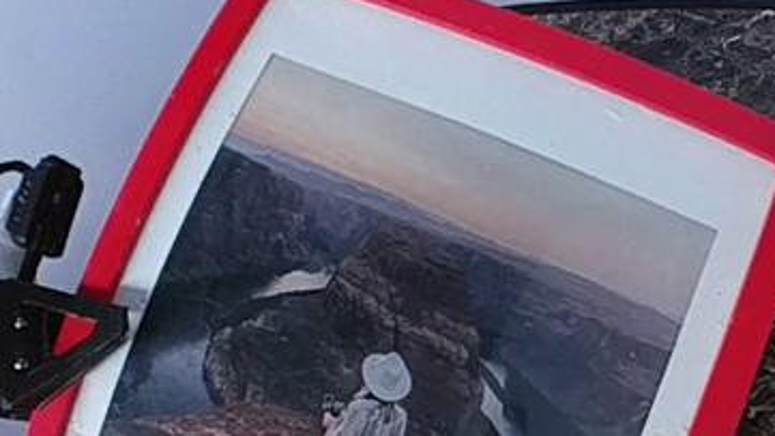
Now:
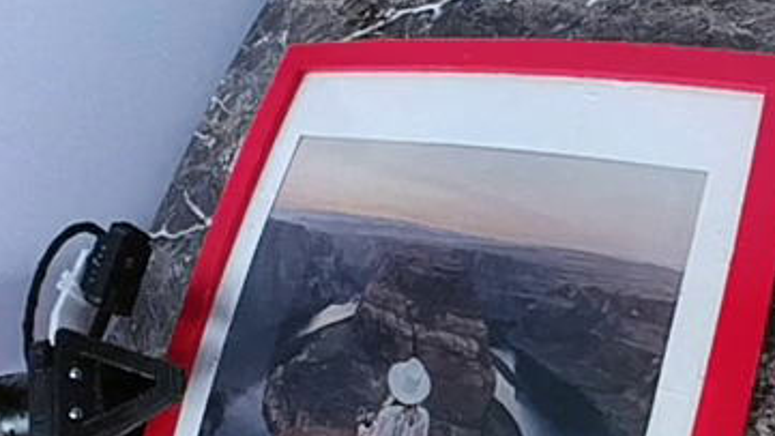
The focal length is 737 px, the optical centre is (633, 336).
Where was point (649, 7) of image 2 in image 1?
hidden
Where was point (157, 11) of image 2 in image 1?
hidden
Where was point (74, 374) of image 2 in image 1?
moved
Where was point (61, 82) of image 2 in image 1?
[133, 130]
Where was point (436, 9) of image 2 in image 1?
hidden
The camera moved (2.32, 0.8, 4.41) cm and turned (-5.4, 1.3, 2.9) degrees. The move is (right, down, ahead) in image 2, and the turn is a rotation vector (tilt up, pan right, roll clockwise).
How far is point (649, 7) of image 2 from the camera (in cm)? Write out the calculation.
Match in image 1: hidden, so can't triangulate
Depth ≈ 42.3 cm
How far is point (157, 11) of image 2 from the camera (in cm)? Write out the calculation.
Match in image 1: hidden, so can't triangulate
Depth ≈ 64.1 cm
